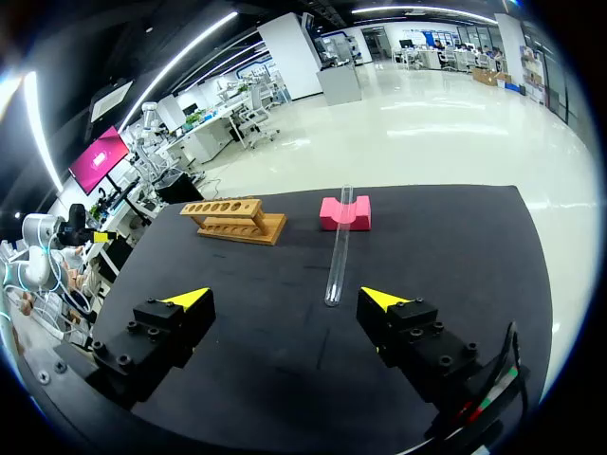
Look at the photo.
Could you work out the distance between the tube seen at (339, 248) and point (432, 160)? 179 cm
If you measured straight from point (286, 104) to point (401, 76) with a ruler, what would you get? 315 cm
For this image, determine the depth of point (296, 69). 385 cm
Is it the case that point (323, 147) is closer to the camera than the tube seen at (339, 248)? Return a boolean. False
Need to know if point (156, 136) is further from the camera than point (432, 160). Return a boolean. True
Measure the straight-line distance from point (193, 147) to point (156, 136). 105 cm
depth of point (193, 147) 343 cm
